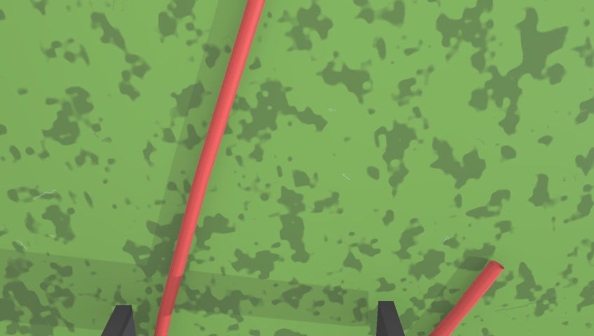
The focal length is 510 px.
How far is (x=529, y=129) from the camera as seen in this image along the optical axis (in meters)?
0.146

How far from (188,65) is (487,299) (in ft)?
0.393

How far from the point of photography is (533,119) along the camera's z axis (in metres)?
0.145

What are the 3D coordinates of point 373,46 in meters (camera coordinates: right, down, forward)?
(0.021, -0.033, 0.137)

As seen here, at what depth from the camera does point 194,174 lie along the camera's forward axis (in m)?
0.149

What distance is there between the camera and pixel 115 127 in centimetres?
14.4

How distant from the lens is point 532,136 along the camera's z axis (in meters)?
0.147

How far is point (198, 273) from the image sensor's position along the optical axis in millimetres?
161

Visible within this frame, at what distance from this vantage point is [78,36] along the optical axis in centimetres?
13.5

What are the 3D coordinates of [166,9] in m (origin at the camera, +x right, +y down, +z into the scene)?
(-0.034, -0.041, 0.133)

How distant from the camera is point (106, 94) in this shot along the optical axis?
14.0cm

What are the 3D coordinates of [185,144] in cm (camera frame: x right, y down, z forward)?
(-3.2, -0.7, 14.6)

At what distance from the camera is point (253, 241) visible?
6.19 inches
